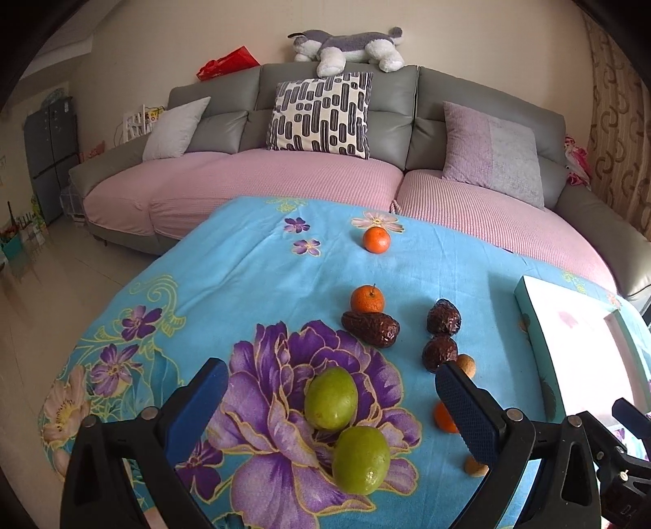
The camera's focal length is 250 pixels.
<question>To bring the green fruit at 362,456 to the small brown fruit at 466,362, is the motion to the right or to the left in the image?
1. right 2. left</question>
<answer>1</answer>
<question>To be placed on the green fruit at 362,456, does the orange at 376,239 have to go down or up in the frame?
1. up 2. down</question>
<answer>2</answer>
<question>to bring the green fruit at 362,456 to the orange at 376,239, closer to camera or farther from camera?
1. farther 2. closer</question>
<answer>1</answer>
